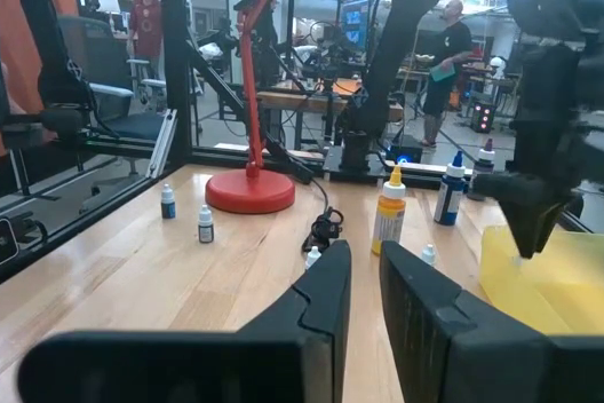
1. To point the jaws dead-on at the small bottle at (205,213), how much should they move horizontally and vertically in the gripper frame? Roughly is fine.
Left by 18cm, then down by 12cm
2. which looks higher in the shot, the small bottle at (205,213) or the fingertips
The small bottle at (205,213)
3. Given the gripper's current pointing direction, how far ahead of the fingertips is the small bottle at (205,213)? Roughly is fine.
Roughly 36cm
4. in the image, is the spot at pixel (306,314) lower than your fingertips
Yes
